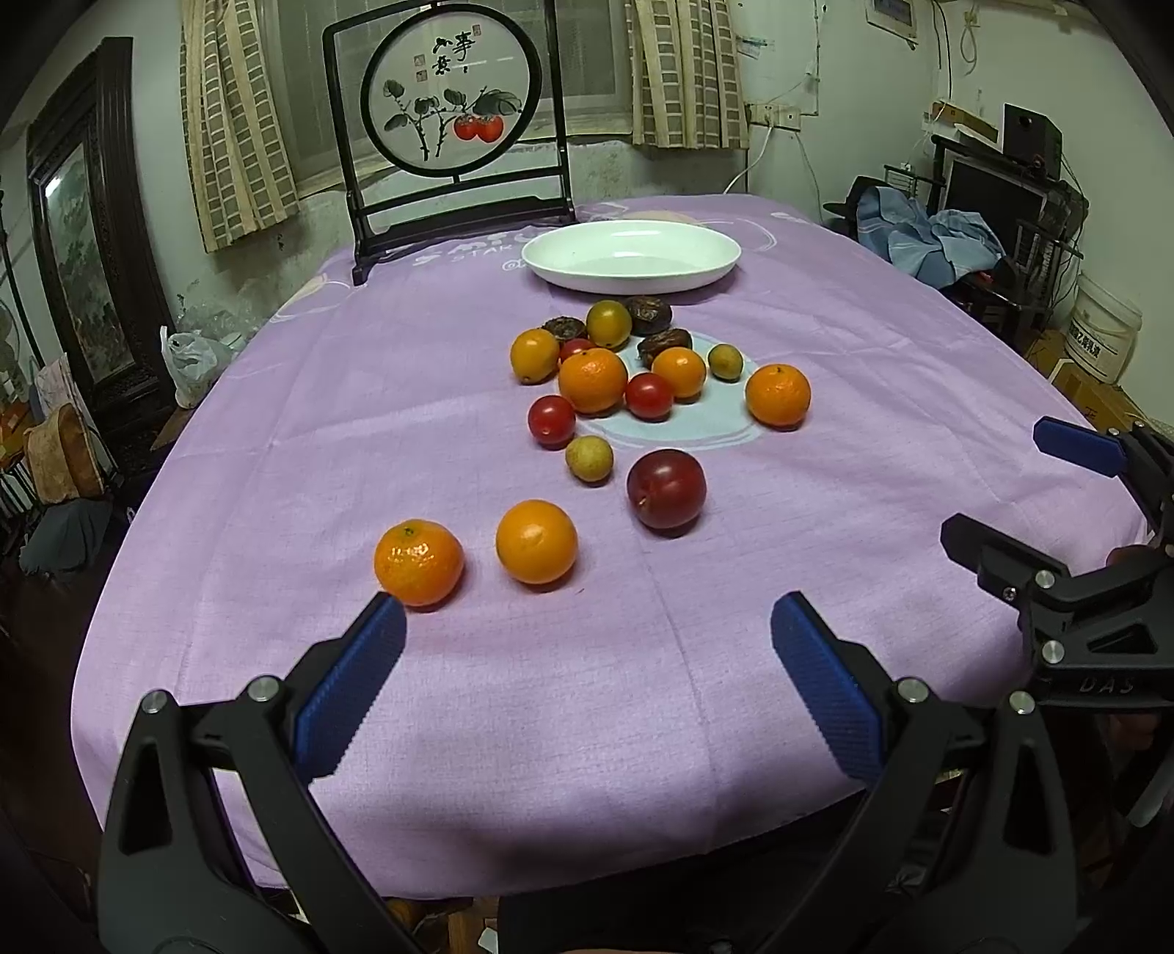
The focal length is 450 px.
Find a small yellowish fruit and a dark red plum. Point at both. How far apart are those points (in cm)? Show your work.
Small yellowish fruit: pixel (588, 459), depth ~ 23.4 cm
Dark red plum: pixel (665, 489), depth ~ 20.2 cm
Difference across the image ~ 3.8 cm
Depth difference = 23.4 - 20.2 = 3.2 cm
Straight-line distance = sqrt(difference across the image**2 + depth difference**2) = sqrt(3.8**2 + 3.2**2) = 5.0 cm
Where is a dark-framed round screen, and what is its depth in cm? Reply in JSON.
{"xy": [450, 95], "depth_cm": 46.5}
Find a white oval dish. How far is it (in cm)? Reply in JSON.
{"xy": [632, 257], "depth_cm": 50.9}
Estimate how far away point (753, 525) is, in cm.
21.2
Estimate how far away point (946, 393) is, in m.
0.278
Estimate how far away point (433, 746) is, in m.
0.140
